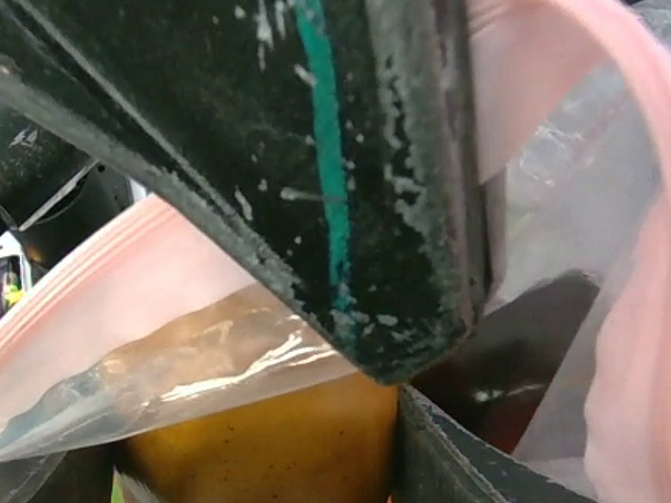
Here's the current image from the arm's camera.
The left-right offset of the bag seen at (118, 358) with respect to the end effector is 2 cm left.
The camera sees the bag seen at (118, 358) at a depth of 9 cm.
